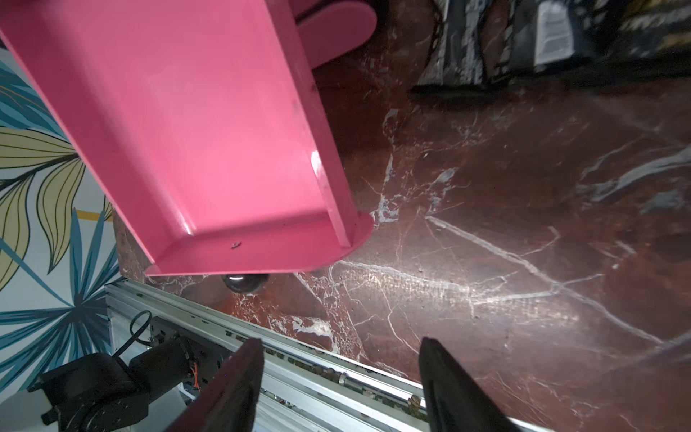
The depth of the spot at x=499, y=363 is 7.1 in.
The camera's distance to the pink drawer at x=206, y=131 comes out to 5.8 in.
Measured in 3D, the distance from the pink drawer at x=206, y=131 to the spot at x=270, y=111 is 2.0 in.
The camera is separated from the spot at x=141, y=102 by 6.2 in.
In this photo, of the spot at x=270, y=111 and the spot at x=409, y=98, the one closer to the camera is the spot at x=270, y=111.
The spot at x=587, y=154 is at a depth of 5.8 in.
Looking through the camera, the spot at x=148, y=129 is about 6.5 in away.
